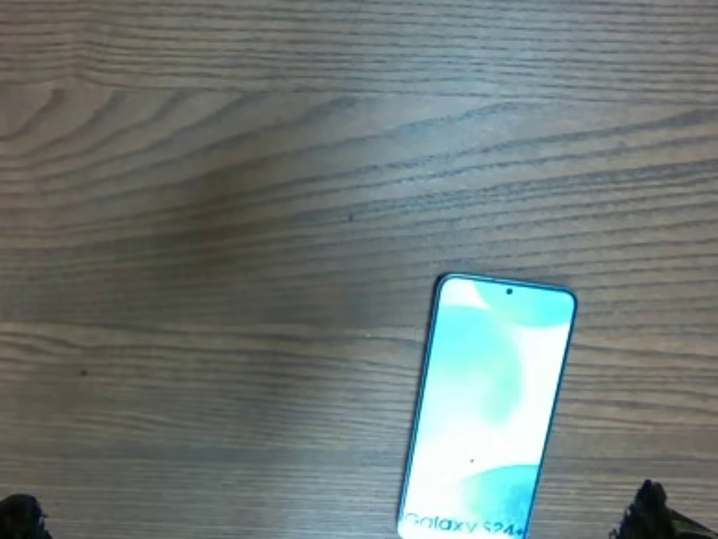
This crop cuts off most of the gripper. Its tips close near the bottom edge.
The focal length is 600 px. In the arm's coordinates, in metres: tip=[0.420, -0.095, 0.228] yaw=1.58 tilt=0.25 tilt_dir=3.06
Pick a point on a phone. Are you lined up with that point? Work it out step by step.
Phone: at (502, 319)
Spot straight below the gripper: (329, 292)
Gap right in the picture ≈ 0.091 m
Gap up in the picture ≈ -0.012 m
Picture right, in the arm's axes = (cos(yaw), sin(yaw)) = (cos(1.58), sin(1.58)) = (-0.009, 1.000)
Picture up, in the arm's axes = (-sin(yaw), cos(yaw)) = (-1.000, -0.009)
Move = gap right * picture right + gap up * picture up = 0.091 * (-0.009, 1.000) + (-0.012) * (-1.000, -0.009) = (0.011, 0.091) m
New position = tip + move = (0.420, -0.095) + (0.011, 0.091) = (0.431, -0.004) m
Distance to move = sqrt(0.011^2 + 0.091^2) = 0.092 m
Lined up (within 0.02 m)? 0.092 >= 0.02, so no
